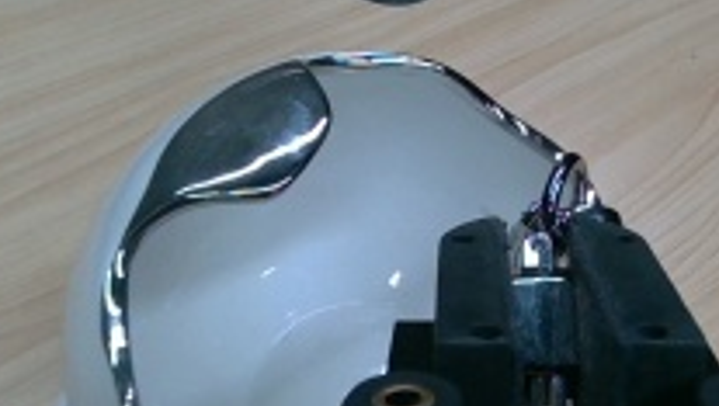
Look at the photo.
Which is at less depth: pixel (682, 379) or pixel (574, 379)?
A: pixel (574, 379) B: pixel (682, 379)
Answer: B
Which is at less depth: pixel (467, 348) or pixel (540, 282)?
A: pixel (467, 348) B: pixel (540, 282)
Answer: A
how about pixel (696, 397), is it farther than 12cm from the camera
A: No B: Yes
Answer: A
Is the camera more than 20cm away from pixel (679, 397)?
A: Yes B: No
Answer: B
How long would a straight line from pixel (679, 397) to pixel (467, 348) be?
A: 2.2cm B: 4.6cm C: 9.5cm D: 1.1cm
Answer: A
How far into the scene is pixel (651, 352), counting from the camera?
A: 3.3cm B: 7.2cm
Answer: B
